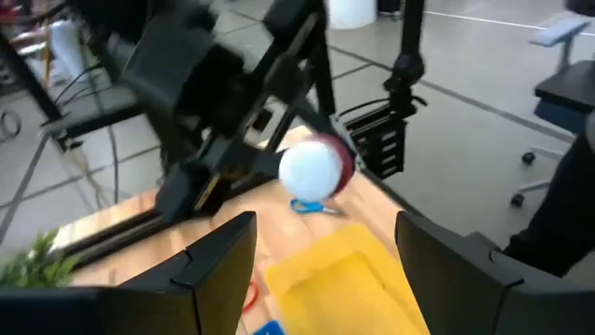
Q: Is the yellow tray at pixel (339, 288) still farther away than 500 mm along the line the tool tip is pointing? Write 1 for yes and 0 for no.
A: 0
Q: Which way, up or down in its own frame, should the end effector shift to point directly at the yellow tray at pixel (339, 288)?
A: Move down.
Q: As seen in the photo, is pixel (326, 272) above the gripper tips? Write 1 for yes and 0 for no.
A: 0.
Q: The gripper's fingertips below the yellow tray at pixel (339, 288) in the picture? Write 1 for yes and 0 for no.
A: 0.
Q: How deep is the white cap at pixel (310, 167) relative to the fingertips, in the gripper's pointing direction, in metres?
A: About 0.025 m, forward only.
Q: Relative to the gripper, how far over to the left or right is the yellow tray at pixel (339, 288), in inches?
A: 2.2 in right, more or less.
